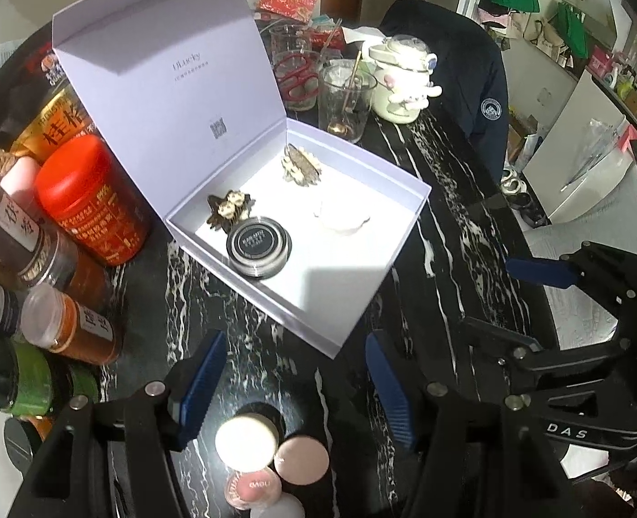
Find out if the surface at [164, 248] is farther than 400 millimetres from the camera No.
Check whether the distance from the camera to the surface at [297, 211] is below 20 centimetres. No.
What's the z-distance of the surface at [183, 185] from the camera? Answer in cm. Roughly 27.3 centimetres.
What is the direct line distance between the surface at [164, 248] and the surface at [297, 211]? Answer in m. Roughly 0.180 metres.
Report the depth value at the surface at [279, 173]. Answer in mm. Roughly 383 millimetres.
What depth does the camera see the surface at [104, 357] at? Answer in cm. Roughly 22.6 centimetres.
